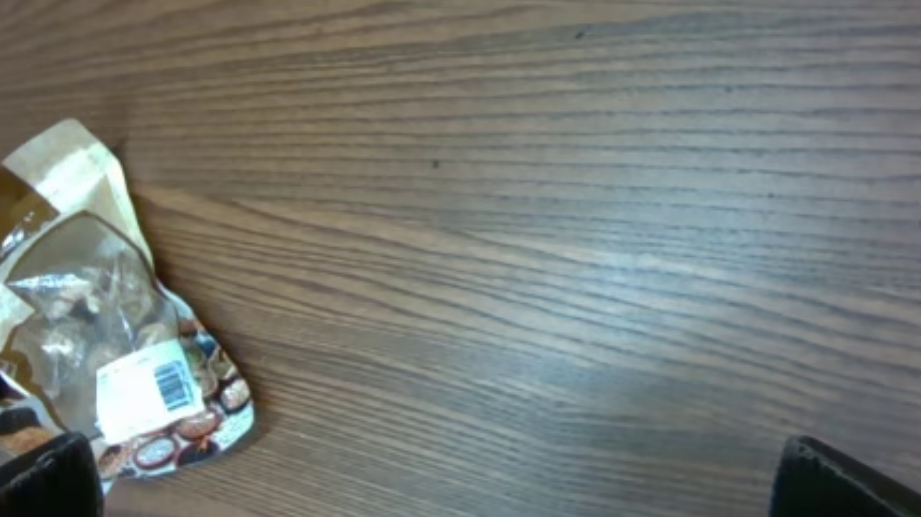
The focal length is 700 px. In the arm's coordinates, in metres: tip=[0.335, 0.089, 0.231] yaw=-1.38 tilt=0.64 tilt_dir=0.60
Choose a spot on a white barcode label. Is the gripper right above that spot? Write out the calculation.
White barcode label: at (149, 393)
Going straight down, the gripper lands at: (581, 370)
Error right in the picture: about -0.211 m
Error up in the picture: about -0.014 m
Picture right, in the arm's axes = (cos(yaw), sin(yaw)) = (cos(-1.38), sin(-1.38)) = (0.190, -0.982)
Picture up, in the arm's axes = (-sin(yaw), cos(yaw)) = (0.982, 0.190)
Move = error right * picture right + error up * picture up = -0.211 * (0.190, -0.982) + (-0.014) * (0.982, 0.190) = (-0.054, 0.205) m
New position = tip + move = (0.335, 0.089) + (-0.054, 0.205) = (0.281, 0.294) m
Length of the move = sqrt((-0.054)^2 + 0.205^2) = 0.212 m
Lined up (within 0.02 m)? 0.212 >= 0.02, so no
